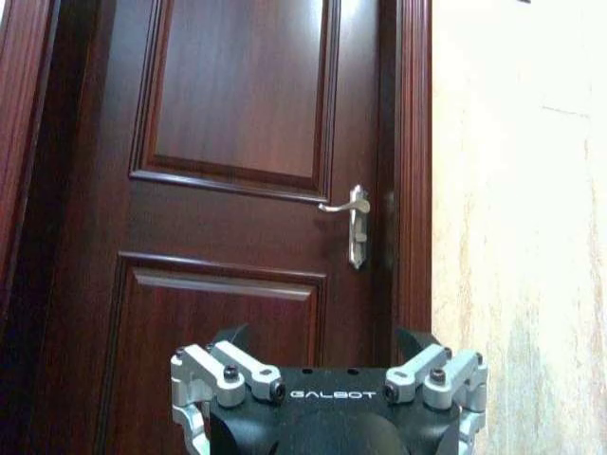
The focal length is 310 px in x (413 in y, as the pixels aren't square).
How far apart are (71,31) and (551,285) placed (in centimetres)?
114.9

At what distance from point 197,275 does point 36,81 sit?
408 millimetres

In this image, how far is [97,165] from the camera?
2.280 ft

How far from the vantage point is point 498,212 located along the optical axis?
28.16 inches

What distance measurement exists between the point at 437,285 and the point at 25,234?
817 millimetres

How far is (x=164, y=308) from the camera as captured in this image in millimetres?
683

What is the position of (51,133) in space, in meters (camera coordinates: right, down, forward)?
(-0.518, -0.149, 0.621)

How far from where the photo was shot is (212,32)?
2.528 feet

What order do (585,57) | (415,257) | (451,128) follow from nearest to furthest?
(415,257), (451,128), (585,57)

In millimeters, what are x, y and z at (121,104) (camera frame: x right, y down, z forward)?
(-434, -221, 718)

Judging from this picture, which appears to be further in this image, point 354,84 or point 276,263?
point 354,84

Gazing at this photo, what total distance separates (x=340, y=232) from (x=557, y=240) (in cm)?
51.1

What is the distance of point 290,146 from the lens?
768 millimetres

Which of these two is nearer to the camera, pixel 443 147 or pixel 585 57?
pixel 443 147

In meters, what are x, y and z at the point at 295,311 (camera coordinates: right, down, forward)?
(-0.030, 0.139, 0.723)

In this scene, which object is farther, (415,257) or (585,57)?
(585,57)

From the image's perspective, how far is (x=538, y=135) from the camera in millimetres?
758

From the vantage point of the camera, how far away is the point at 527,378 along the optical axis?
26.68 inches

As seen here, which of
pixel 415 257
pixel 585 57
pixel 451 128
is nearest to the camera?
pixel 415 257

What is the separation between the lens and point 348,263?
754 mm

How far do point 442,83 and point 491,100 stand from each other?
0.130 meters

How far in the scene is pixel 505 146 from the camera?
0.741m

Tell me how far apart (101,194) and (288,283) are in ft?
1.460
